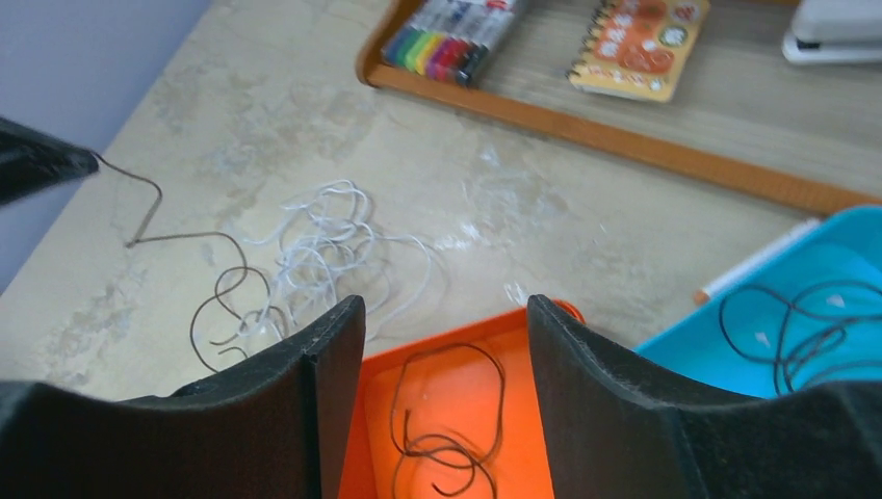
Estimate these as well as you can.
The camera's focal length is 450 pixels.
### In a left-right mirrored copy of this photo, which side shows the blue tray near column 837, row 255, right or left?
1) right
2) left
2

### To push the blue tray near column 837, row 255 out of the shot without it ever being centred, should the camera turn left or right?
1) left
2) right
1

